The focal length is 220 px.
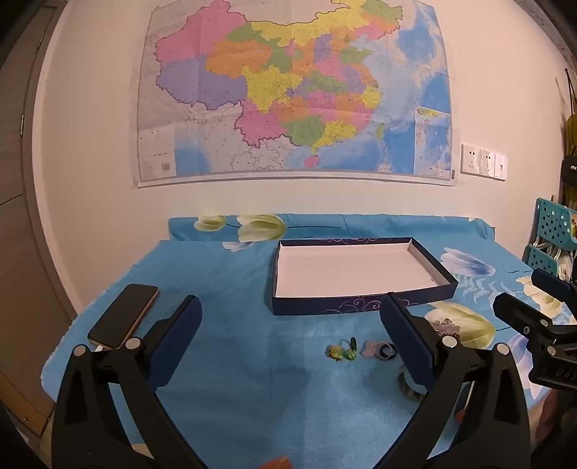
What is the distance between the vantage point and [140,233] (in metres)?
0.59

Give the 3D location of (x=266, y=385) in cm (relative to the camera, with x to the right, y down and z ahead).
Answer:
(-2.4, 15.6, 18.7)

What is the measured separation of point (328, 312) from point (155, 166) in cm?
57.2

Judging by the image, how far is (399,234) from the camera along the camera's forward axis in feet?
1.76

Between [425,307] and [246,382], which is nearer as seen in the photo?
[246,382]

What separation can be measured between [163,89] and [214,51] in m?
0.17

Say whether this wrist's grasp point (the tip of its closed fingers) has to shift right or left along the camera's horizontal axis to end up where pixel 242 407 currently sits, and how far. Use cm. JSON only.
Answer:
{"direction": "left", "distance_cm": 4.5}

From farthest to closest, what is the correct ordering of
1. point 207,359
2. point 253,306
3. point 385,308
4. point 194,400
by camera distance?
point 253,306
point 207,359
point 194,400
point 385,308

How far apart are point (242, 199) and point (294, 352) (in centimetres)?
40.9

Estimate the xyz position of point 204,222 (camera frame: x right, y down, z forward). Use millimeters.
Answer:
(-224, -29, 553)

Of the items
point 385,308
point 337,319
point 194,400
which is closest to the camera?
point 385,308

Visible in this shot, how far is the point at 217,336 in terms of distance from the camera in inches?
9.76

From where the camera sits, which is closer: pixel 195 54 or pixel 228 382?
pixel 228 382

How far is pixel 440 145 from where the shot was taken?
1.558 feet

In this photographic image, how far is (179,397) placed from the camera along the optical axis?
159 mm

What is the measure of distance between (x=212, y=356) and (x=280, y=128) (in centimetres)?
47.7

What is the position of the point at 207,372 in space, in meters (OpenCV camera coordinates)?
(-0.090, 0.153, 0.196)

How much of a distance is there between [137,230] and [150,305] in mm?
426

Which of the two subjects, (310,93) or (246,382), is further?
(310,93)

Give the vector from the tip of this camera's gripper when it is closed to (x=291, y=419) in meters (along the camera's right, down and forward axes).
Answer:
(0.002, 0.136, 0.019)

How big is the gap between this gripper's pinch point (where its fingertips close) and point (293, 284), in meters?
0.23

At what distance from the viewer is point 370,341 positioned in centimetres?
23.7

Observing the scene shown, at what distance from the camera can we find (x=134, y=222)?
58.1 cm

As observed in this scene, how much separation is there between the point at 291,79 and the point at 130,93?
0.48 metres

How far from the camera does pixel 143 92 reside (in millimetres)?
436

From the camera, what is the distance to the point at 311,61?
413 millimetres

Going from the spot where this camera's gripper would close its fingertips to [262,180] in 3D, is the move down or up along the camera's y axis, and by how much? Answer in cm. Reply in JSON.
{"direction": "up", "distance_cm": 16.4}
